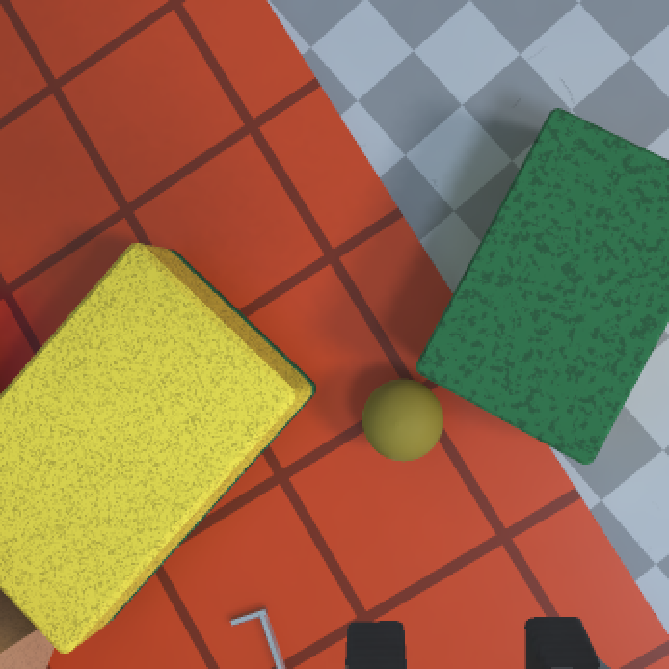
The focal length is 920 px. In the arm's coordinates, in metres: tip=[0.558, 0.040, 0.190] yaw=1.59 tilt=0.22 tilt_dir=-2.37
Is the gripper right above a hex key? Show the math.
Hex key: pixel (272, 648)
Spot straight below the gripper: (498, 446)
Gap right in the picture ≈ -0.078 m
Gap up in the picture ≈ -0.067 m
Picture right, in the arm's axes = (cos(yaw), sin(yaw)) = (cos(1.59), sin(1.59)) = (-0.019, 1.000)
Picture up, in the arm's axes = (-sin(yaw), cos(yaw)) = (-1.000, -0.019)
Move = gap right × picture right + gap up × picture up = -0.078 × (-0.019, 1.000) + (-0.067) × (-1.000, -0.019) = (0.068, -0.077) m
New position = tip + move = (0.558, 0.040) + (0.068, -0.077) = (0.626, -0.037) m
Length of the move = √(0.068² + (-0.077)²) = 0.103 m
Lined up (within 0.02 m)? 0.103 ≥ 0.02, so no
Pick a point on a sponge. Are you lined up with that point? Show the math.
Sponge: pixel (573, 284)
Spot straight below the gripper: (498, 446)
Gap right in the picture ≈ 0.025 m
Gap up in the picture ≈ 0.052 m
Picture right, in the arm's axes = (cos(yaw), sin(yaw)) = (cos(1.59), sin(1.59)) = (-0.019, 1.000)
Picture up, in the arm's axes = (-sin(yaw), cos(yaw)) = (-1.000, -0.019)
Move = gap right × picture right + gap up × picture up = 0.025 × (-0.019, 1.000) + 0.052 × (-1.000, -0.019) = (-0.052, 0.024) m
New position = tip + move = (0.558, 0.040) + (-0.052, 0.024) = (0.506, 0.064) m
Length of the move = √((-0.052)² + 0.024²) = 0.057 m
Lined up (within 0.02 m)? 0.057 ≥ 0.02, so no
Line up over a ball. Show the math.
Ball: pixel (401, 419)
Spot straight below the gripper: (498, 446)
Gap right in the picture ≈ -0.028 m
Gap up in the picture ≈ 0.013 m
Picture right, in the arm's axes = (cos(yaw), sin(yaw)) = (cos(1.59), sin(1.59)) = (-0.019, 1.000)
Picture up, in the arm's axes = (-sin(yaw), cos(yaw)) = (-1.000, -0.019)
Move = gap right × picture right + gap up × picture up = -0.028 × (-0.019, 1.000) + 0.013 × (-1.000, -0.019) = (-0.012, -0.028) m
New position = tip + move = (0.558, 0.040) + (-0.012, -0.028) = (0.546, 0.012) m
Length of the move = √((-0.012)² + (-0.028)²) = 0.030 m
Lined up already (within 0.02 m)? 0.030 ≥ 0.02, so no
